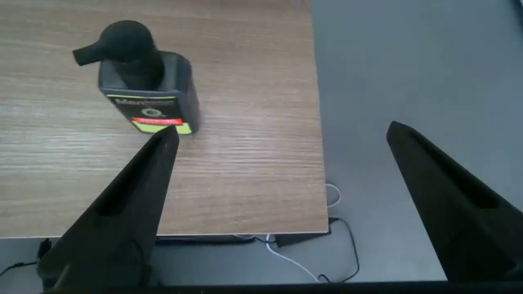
<question>need width of the bottle
A rough figure will do.</question>
<answer>0.06 m.</answer>
